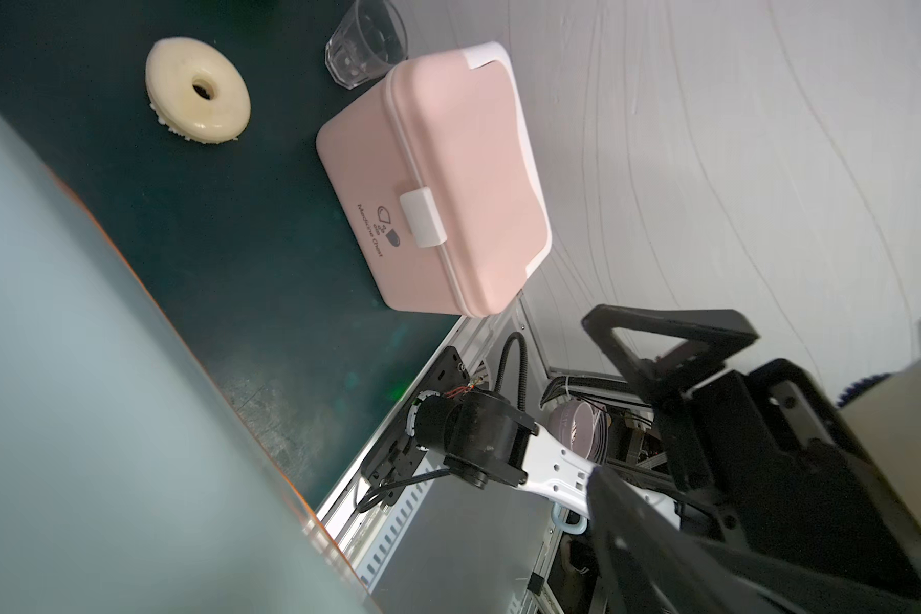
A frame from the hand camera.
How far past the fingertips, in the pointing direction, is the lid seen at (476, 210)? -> Around 9.0in.
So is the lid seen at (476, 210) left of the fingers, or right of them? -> Right.
